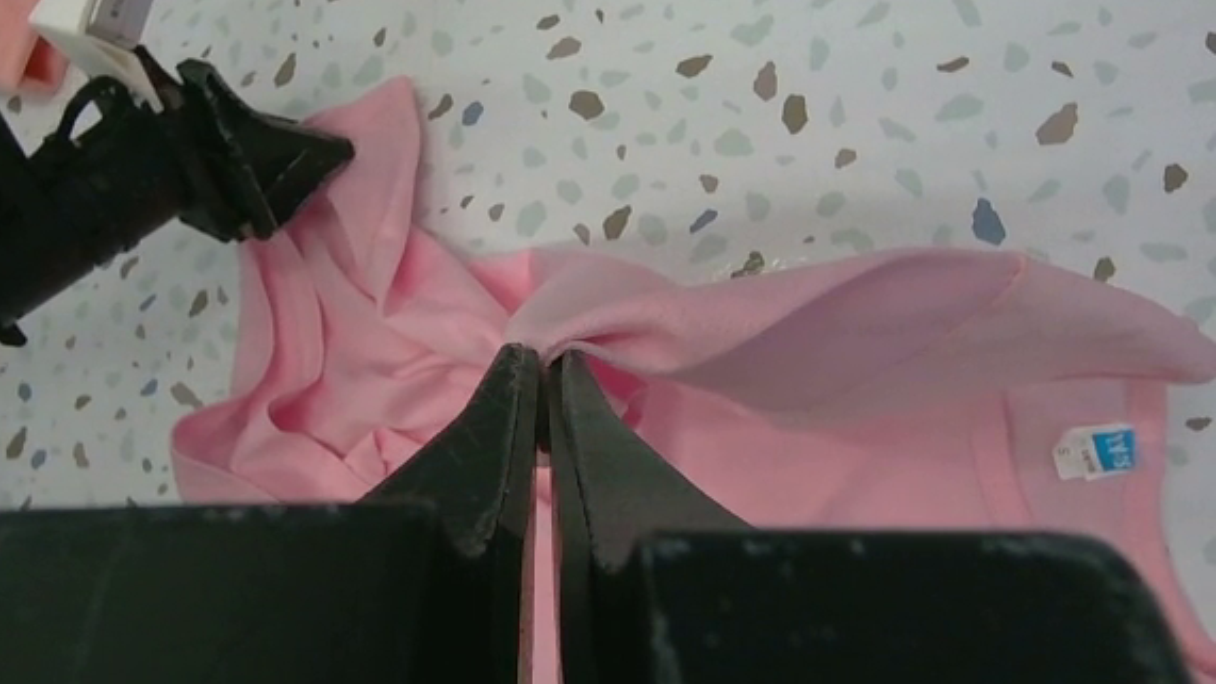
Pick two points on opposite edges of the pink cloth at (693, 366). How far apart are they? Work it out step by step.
Real span ≈ 47.5 cm
Edge pixels: (245, 280), (1163, 457)
Span in pixels = √((1163 - 245)² + (457 - 280)²) = 935 px
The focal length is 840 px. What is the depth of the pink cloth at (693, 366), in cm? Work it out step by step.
Depth = focal length × real span / span in pixels = 840 × 47.5 / 935 = 42.7 cm
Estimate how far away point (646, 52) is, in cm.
45.5
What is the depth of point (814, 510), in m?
0.38
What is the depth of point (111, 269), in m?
0.58
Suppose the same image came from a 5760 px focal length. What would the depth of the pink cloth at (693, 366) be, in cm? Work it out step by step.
Depth = focal length × real span / span in pixels = 5760 × 47.5 / 935 = 292.6 cm
